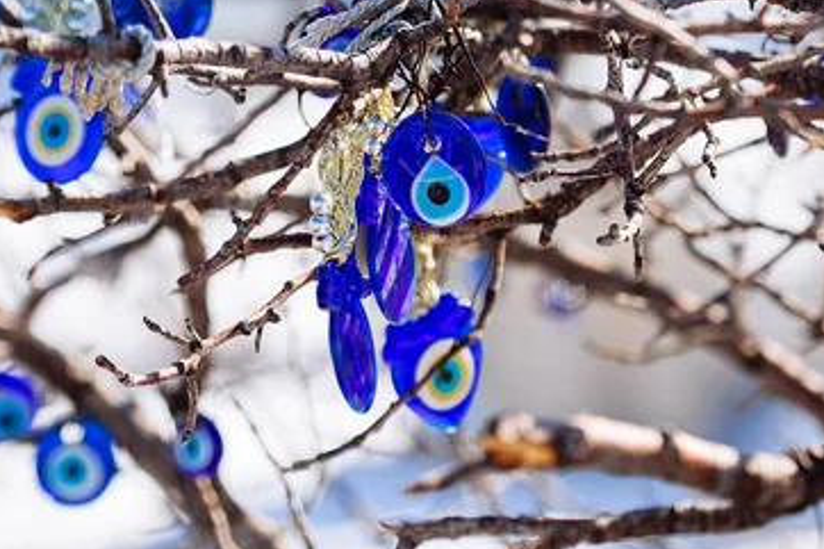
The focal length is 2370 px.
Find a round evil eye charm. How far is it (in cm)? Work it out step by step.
Location: (435, 363)
Opposite edges: (440, 297), (442, 429)
Size in the image = sqrt((442 - 440)**2 + (429 - 297)**2) = 132 px
True size ~ 4.9 cm
Depth = focal length * true size / size in the image = 2370 * 4.9 / 132 = 88.0 cm
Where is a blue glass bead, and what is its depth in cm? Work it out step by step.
Location: (385, 249)
Opposite edges: (369, 174), (401, 320)
Size in the image = sqrt((401 - 369)**2 + (320 - 174)**2) = 149 px
True size ~ 4.8 cm
Depth = focal length * true size / size in the image = 2370 * 4.8 / 149 = 76.3 cm
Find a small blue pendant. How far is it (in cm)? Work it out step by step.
Location: (349, 333)
Opposite edges: (335, 263), (363, 411)
Size in the image = sqrt((363 - 335)**2 + (411 - 263)**2) = 151 px
True size ~ 5.0 cm
Depth = focal length * true size / size in the image = 2370 * 5.0 / 151 = 78.5 cm
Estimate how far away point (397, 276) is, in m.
0.772
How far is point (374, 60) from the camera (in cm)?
72.4
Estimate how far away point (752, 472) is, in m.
0.996
